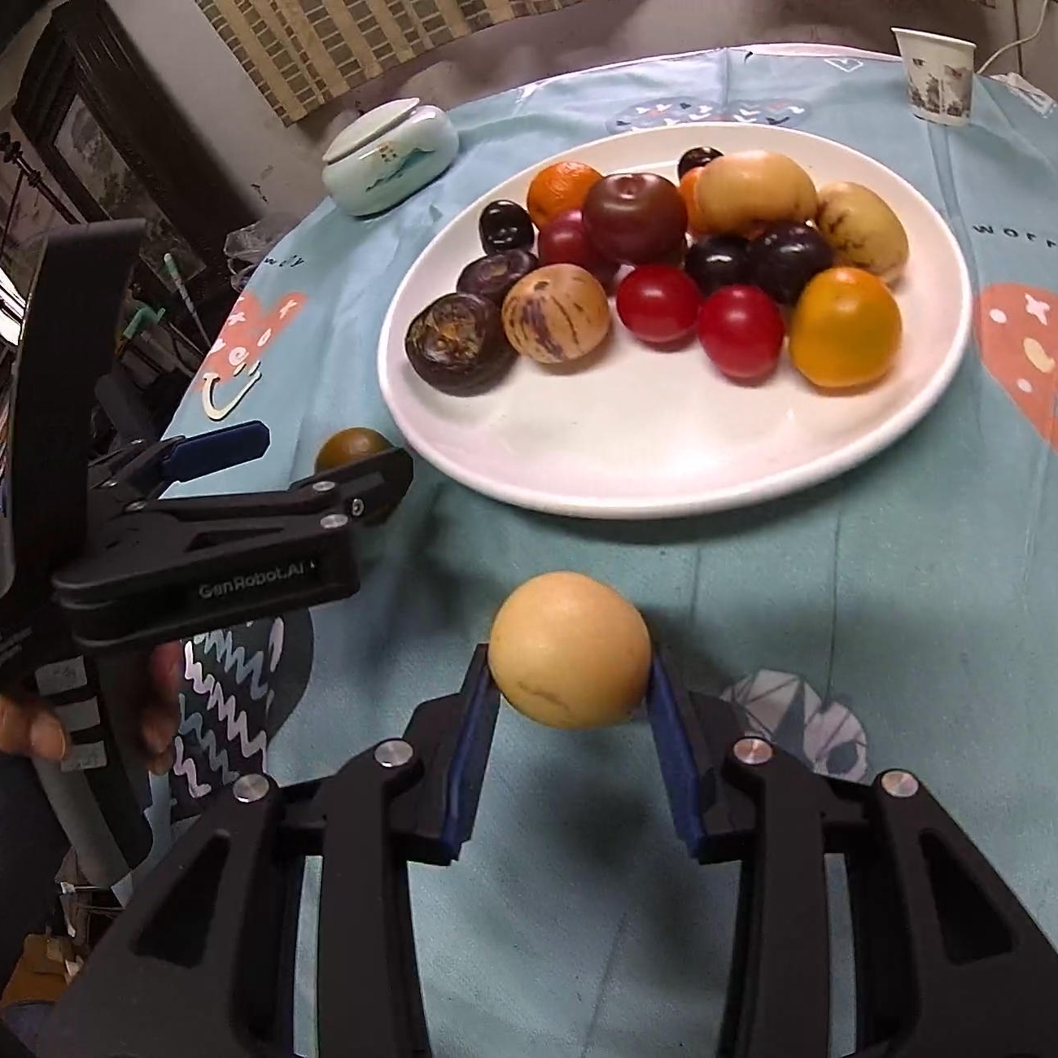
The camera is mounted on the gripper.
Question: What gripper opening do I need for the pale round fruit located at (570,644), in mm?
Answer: 35 mm

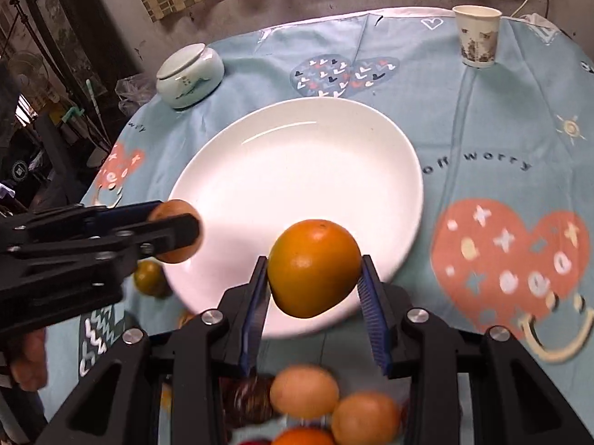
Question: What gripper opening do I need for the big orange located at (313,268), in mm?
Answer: 38 mm

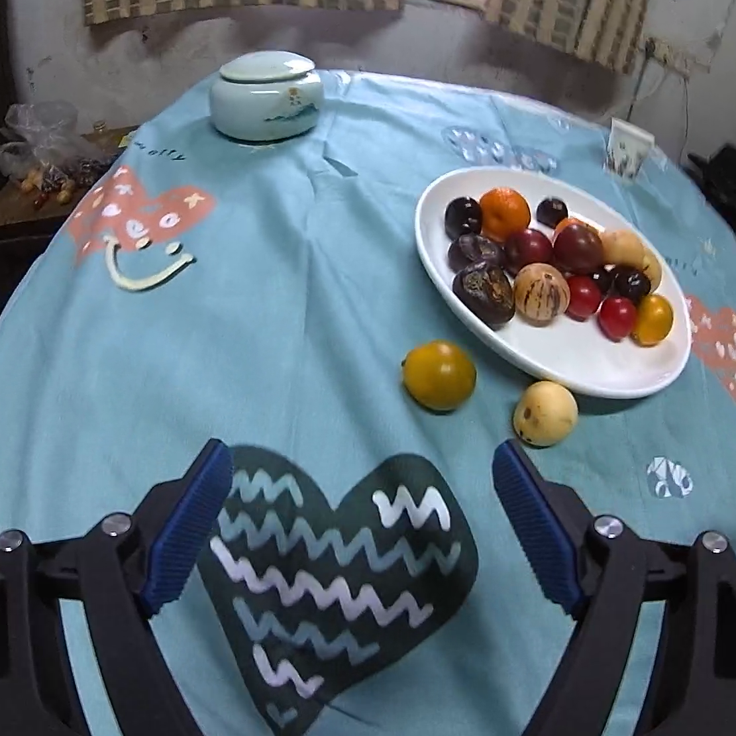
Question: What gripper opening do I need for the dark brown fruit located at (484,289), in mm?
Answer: 44 mm

